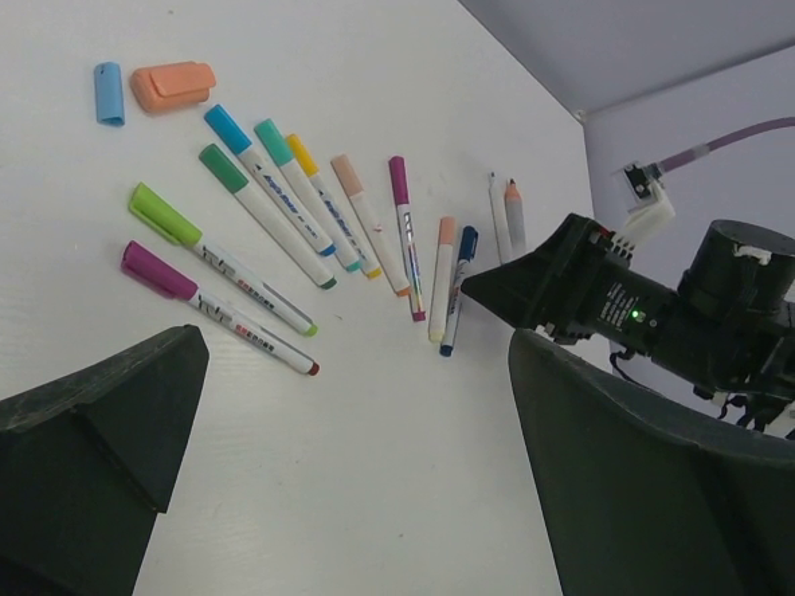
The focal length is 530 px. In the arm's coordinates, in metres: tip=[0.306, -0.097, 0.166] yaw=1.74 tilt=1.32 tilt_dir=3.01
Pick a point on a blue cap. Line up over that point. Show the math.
Blue cap: pixel (223, 125)
Spot straight below the gripper: (112, 374)
Error right in the picture ≈ 0.039 m
Error up in the picture ≈ 0.154 m
Picture right, in the arm's axes = (cos(yaw), sin(yaw)) = (cos(1.74), sin(1.74)) = (-0.168, 0.986)
Picture up, in the arm's axes = (-sin(yaw), cos(yaw)) = (-0.986, -0.168)
Move = error right × picture right + error up × picture up = 0.039 × (-0.168, 0.986) + 0.154 × (-0.986, -0.168) = (-0.158, 0.013) m
New position = tip + move = (0.306, -0.097) + (-0.158, 0.013) = (0.148, -0.084) m
Distance to move = √((-0.158)² + 0.013²) = 0.159 m
Lined up to begin with (within 0.02 m)? 0.159 ≥ 0.02, so no
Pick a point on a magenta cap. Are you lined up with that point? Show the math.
Magenta cap: pixel (140, 263)
Spot straight below the gripper: (112, 374)
Error right in the picture ≈ 0.001 m
Error up in the picture ≈ 0.055 m
Picture right, in the arm's axes = (cos(yaw), sin(yaw)) = (cos(1.74), sin(1.74)) = (-0.168, 0.986)
Picture up, in the arm's axes = (-sin(yaw), cos(yaw)) = (-0.986, -0.168)
Move = error right × picture right + error up × picture up = 0.001 × (-0.168, 0.986) + 0.055 × (-0.986, -0.168) = (-0.054, -0.008) m
New position = tip + move = (0.306, -0.097) + (-0.054, -0.008) = (0.252, -0.105) m
Distance to move = √((-0.054)² + (-0.008)²) = 0.055 m
Lined up (within 0.02 m)? 0.055 ≥ 0.02, so no
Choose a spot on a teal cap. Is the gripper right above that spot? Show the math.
Teal cap: pixel (267, 133)
Spot straight below the gripper: (112, 374)
Error right in the picture ≈ 0.073 m
Error up in the picture ≈ 0.163 m
Picture right, in the arm's axes = (cos(yaw), sin(yaw)) = (cos(1.74), sin(1.74)) = (-0.168, 0.986)
Picture up, in the arm's axes = (-sin(yaw), cos(yaw)) = (-0.986, -0.168)
Move = error right × picture right + error up × picture up = 0.073 × (-0.168, 0.986) + 0.163 × (-0.986, -0.168) = (-0.173, 0.045) m
New position = tip + move = (0.306, -0.097) + (-0.173, 0.045) = (0.133, -0.052) m
Distance to move = √((-0.173)² + 0.045²) = 0.179 m
Lined up (within 0.02 m)? 0.179 ≥ 0.02, so no
